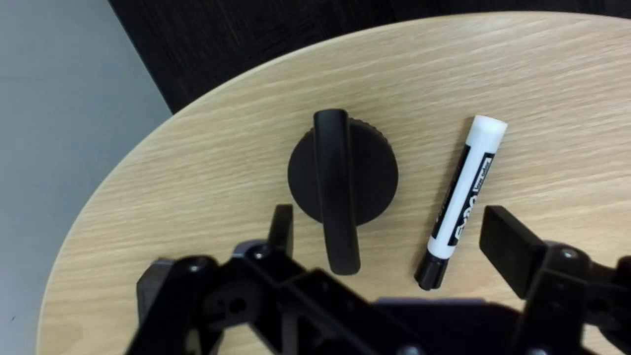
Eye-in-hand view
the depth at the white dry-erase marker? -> 20.7 centimetres.
